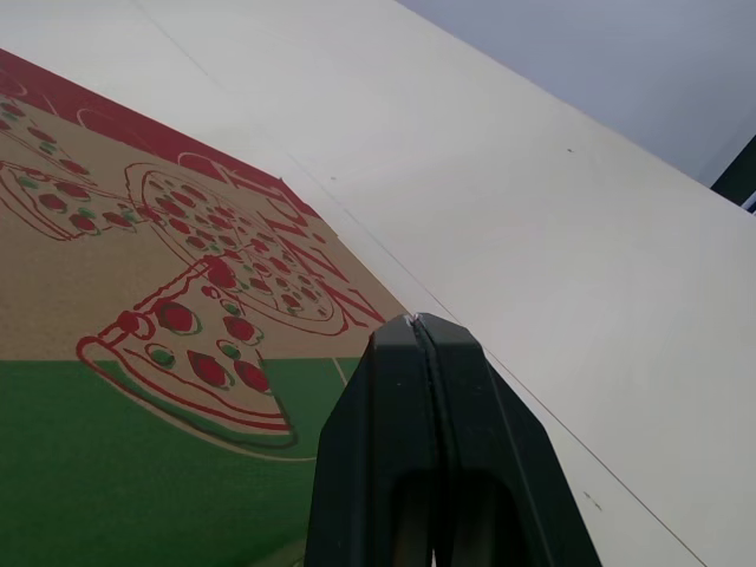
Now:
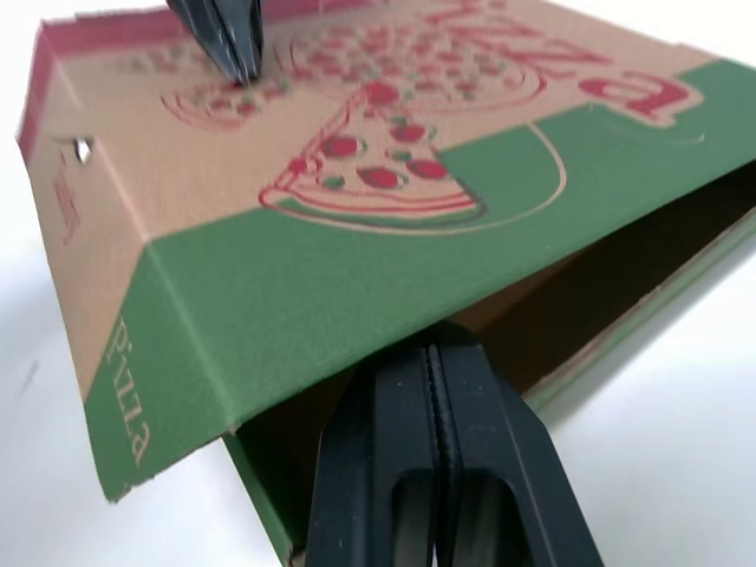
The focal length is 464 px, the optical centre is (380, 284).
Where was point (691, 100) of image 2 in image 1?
hidden
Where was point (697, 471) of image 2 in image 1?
out of view
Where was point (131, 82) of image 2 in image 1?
out of view
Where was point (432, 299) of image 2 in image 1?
moved
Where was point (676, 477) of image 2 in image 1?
out of view
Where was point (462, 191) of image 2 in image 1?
moved
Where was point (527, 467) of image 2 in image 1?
on the gripper
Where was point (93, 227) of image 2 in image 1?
out of view
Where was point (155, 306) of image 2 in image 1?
out of view
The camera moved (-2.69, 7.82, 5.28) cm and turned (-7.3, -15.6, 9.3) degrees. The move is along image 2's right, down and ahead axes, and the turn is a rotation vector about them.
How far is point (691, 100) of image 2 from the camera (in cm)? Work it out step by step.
Match in image 1: hidden, so can't triangulate
Estimated depth ≈ 15.3 cm
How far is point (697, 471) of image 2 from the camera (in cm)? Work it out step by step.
Match in image 1: out of view, so can't triangulate
Estimated depth ≈ 14.8 cm
